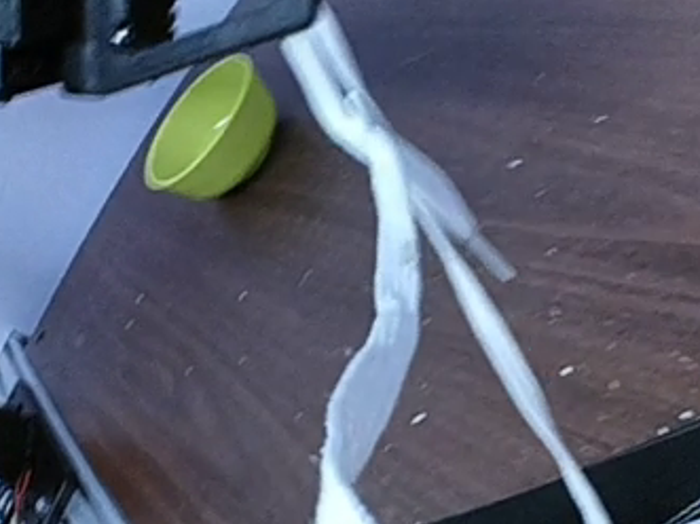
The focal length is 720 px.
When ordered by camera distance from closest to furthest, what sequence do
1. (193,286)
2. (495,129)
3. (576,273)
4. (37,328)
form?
1. (576,273)
2. (495,129)
3. (193,286)
4. (37,328)

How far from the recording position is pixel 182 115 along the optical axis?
55.5cm

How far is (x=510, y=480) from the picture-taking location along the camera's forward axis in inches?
10.37

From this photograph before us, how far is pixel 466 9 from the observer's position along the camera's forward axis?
439mm

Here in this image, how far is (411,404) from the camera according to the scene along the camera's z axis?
0.32 m

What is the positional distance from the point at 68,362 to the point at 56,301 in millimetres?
113

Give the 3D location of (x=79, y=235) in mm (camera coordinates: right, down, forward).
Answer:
(-303, -28, 765)

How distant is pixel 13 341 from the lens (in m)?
0.73

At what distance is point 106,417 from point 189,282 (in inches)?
4.74

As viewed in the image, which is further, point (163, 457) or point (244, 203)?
point (244, 203)

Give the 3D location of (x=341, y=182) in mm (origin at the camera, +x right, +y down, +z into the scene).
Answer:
(-5, -48, 437)

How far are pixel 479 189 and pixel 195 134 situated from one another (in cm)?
28.3

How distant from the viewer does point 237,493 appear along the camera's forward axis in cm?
37.0

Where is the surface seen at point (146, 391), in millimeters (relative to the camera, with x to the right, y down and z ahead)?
(-142, 90, 483)

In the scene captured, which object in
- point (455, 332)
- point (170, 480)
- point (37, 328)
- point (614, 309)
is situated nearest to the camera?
point (614, 309)

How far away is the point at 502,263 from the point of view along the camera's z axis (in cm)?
32.0

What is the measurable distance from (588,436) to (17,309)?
26.38 inches

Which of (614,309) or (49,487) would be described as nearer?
(614,309)

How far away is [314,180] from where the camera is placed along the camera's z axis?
0.46m

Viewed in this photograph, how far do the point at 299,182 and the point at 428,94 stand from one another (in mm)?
106

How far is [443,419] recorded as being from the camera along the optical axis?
0.985 ft

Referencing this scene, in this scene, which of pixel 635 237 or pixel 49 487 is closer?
pixel 635 237

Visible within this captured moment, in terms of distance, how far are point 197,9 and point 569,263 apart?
590 millimetres
